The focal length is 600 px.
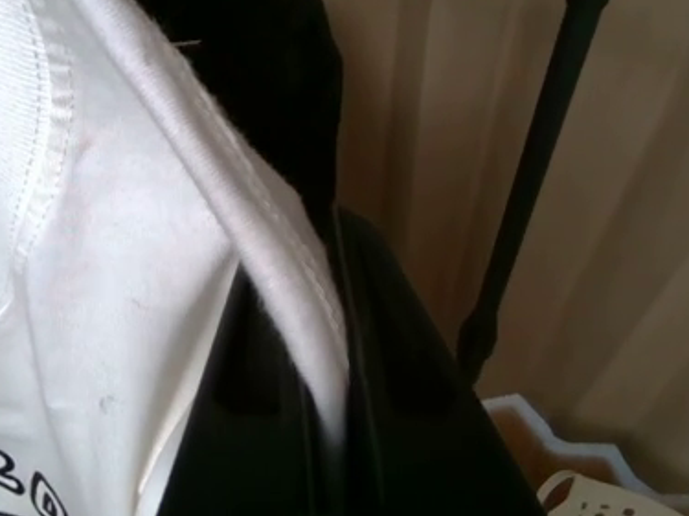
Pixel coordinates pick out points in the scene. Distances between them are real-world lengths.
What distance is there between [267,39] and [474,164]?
0.451 meters

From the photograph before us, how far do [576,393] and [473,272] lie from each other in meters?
0.359

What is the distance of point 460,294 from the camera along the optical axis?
4.227ft

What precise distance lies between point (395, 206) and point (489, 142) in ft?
0.844

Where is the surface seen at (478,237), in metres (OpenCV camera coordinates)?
(0.248, -0.038, 1.155)

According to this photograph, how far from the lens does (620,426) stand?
1.317 m

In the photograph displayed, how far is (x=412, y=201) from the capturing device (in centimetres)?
116.6

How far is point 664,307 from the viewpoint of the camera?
1046 millimetres

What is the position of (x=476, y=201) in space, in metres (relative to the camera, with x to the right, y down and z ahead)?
(0.232, -0.102, 1.094)

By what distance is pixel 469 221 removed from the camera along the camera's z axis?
1138 mm

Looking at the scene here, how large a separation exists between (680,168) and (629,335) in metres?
0.376

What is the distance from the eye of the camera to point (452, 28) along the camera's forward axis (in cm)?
88.7

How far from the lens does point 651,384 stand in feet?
3.886

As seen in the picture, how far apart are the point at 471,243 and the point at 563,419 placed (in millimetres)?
512

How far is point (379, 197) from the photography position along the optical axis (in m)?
1.201

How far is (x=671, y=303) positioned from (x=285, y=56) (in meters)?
0.744

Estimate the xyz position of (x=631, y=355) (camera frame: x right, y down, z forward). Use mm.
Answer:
(523, 180, 1162)

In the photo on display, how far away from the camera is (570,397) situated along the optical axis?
4.378 ft
